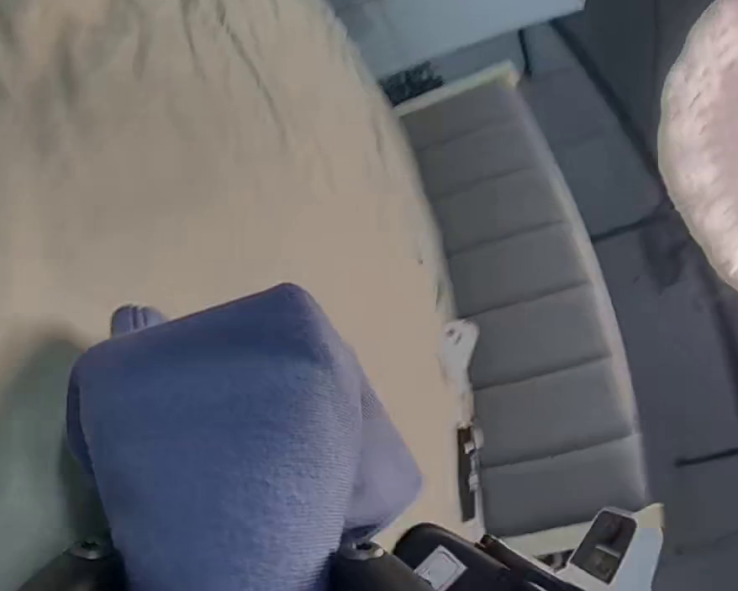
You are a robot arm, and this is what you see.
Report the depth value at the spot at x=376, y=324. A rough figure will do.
49 cm

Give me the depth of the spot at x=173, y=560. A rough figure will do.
7 cm

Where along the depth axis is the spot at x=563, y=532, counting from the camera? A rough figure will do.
87 cm

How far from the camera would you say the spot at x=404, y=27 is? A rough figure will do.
300 cm

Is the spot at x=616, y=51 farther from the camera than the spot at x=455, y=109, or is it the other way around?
the spot at x=616, y=51

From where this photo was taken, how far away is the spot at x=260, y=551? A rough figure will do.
8 cm

